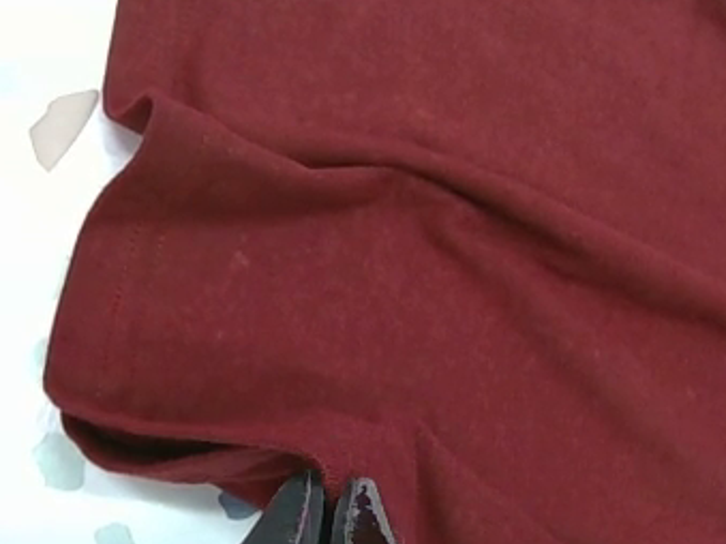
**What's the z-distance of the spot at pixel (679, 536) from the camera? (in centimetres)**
Maybe 25 centimetres.

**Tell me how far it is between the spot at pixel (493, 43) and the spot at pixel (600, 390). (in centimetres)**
It's about 11 centimetres.

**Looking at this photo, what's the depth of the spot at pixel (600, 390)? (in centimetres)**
About 24 centimetres from the camera.

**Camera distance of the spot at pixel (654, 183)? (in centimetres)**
Depth: 27 centimetres.

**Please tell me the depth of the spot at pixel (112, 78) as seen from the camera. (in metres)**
I'd say 0.24 metres.

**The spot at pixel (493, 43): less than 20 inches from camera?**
yes

